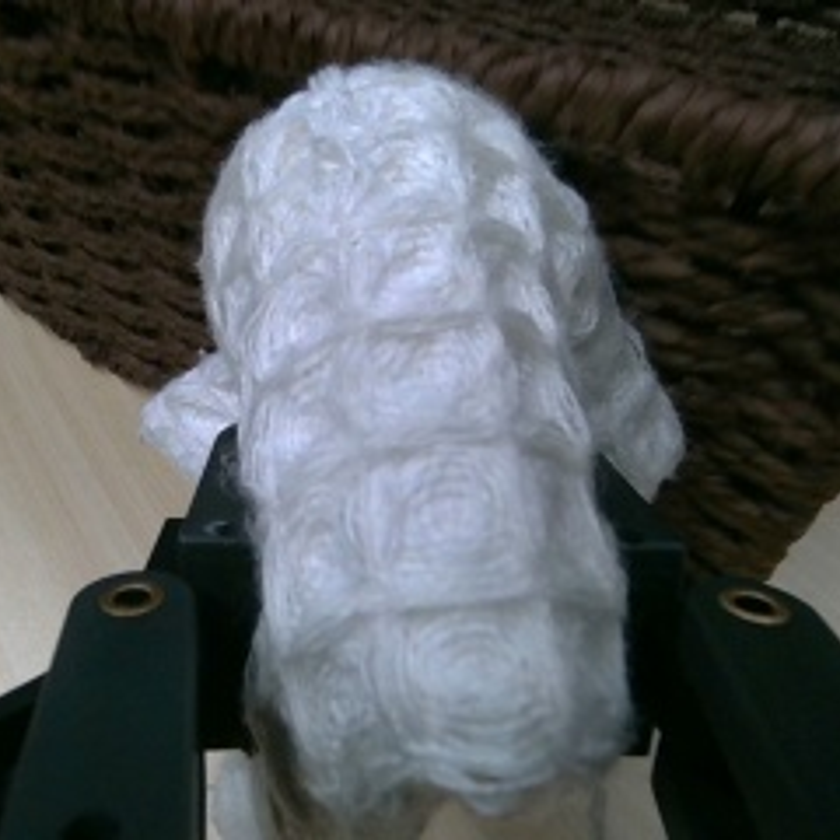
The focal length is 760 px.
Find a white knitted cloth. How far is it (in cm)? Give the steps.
Pixel: (428, 376)
Edges: (289, 103), (545, 784)
Size in the image = √((545 − 289)² + (784 − 103)²) = 728 px
Actual size ≈ 6.7 cm
Depth = focal length × actual size / size in the image = 760 × 6.7 / 728 = 7.0 cm
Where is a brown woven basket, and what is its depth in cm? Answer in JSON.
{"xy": [810, 148], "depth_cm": 7.4}
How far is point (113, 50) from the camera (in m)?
0.128
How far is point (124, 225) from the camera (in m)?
0.170
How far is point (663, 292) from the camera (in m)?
0.097
